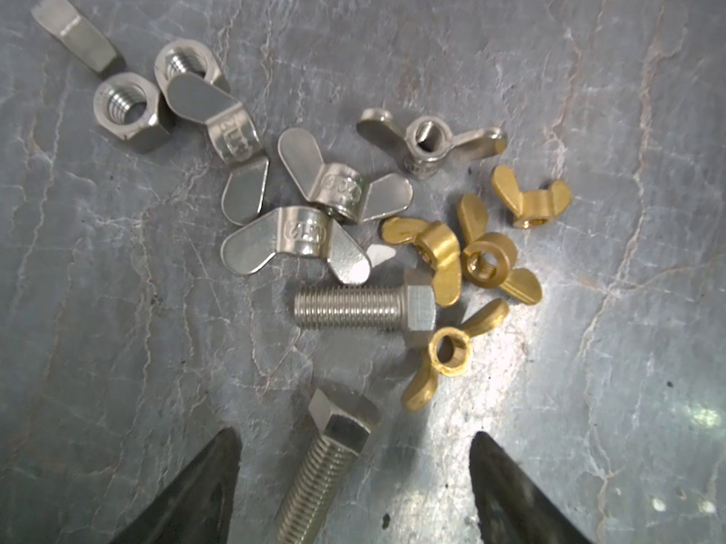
distance from camera to the point at [331, 184], in cm? No need to be exact.
Around 11 centimetres

Along the viewing direction, how far away is the point at [301, 285], in cm? No need to be exact.
Around 12 centimetres

What is the true 3D distance from the point at [197, 389] to the point at [150, 371], in cm? No need to be exact.
Around 2 centimetres

So how far away from us is the point at [412, 526] in this picture, in cm? No need to be exact.
Around 12 centimetres

What's the z-distance of the point at [197, 389] from the camera, in cm? No need to be exact.
Around 11 centimetres

How far does the point at [659, 490] lie from the point of view of this shot, in cm? No need to be exact.
Around 12 centimetres

Depth reading at the point at [194, 381], in cm? No need to be exact.
Around 11 centimetres

Between the point at [331, 184] and the point at [301, 285], how far is it, in cm? No need to be exact.
Around 4 centimetres

